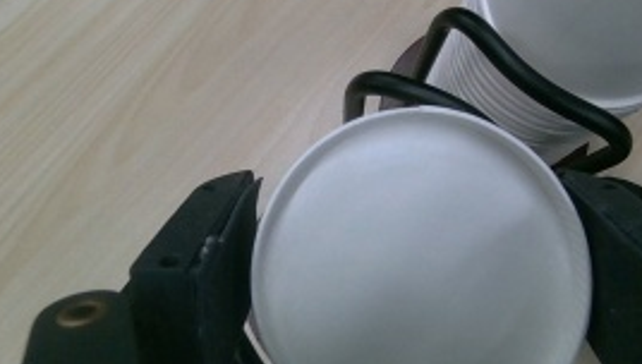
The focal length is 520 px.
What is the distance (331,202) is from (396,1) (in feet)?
0.752

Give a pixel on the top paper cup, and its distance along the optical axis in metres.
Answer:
(420, 276), 0.084 metres

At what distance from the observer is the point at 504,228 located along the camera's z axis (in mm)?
84

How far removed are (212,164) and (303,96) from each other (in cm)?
5.8

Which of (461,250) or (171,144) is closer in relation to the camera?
(461,250)

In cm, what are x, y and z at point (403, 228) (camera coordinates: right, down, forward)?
(1.4, 0.8, 8.5)

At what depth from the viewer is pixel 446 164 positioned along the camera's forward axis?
3.39 inches

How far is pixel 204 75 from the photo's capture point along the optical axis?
27.5 cm

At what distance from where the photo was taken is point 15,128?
0.878ft

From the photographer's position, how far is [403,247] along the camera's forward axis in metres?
0.085

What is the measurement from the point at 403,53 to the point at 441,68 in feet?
0.290

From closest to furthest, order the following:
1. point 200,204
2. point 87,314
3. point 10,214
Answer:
point 87,314, point 200,204, point 10,214

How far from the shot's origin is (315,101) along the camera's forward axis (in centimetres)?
27.2

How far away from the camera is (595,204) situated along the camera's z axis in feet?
0.272

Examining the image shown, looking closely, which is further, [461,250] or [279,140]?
[279,140]

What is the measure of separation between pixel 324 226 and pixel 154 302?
2.9 centimetres

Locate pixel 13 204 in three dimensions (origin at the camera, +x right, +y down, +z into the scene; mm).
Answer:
(-147, 11, 259)

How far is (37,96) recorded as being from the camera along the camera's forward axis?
27.1cm
